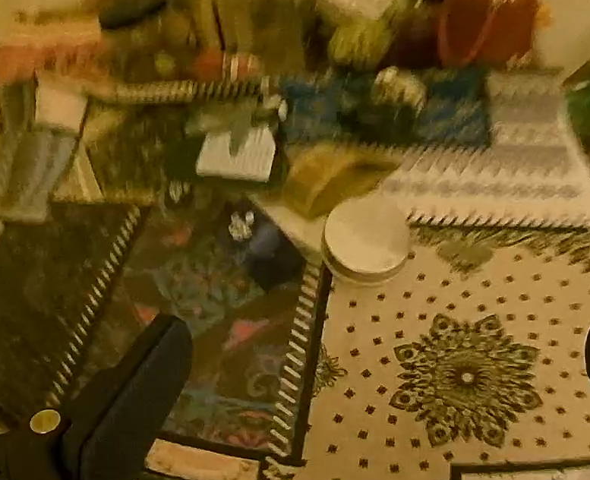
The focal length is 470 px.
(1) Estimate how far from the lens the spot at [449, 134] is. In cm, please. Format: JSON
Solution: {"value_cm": 45}
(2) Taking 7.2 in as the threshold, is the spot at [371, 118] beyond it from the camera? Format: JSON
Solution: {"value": true}
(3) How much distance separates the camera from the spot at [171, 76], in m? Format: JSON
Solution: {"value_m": 0.56}
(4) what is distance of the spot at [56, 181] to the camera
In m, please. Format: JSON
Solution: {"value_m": 0.54}
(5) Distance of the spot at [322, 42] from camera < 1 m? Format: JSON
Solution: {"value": true}
